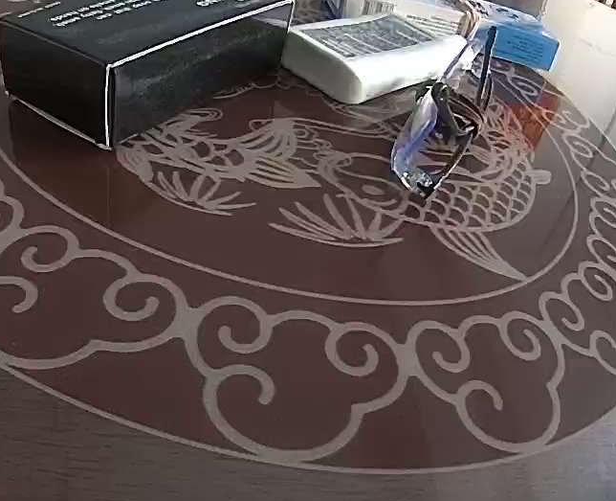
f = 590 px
So which is further, the dark round table at pixel (33, 444) or the black box at pixel (144, 46)? the black box
What's the depth of the spot at pixel (382, 71) in this frame (metres)? 0.240 meters
what depth is the white packet at pixel (372, 56) at
[metres] 0.239 meters
Of the two, the spot at pixel (591, 197) and the blue-and-white box at pixel (434, 8), which is closest to the camera? the spot at pixel (591, 197)
What distance separates the spot at pixel (30, 465) from the camera (metres)? 0.107 meters
Quick one: depth of the spot at pixel (339, 288) (metres)? 0.162 meters
What's the depth of the spot at pixel (584, 398) in this frame (metres)? 0.160 meters
In terms of distance from the camera, does the spot at pixel (53, 321) exceed the spot at pixel (224, 56)? Reply YES or NO. NO
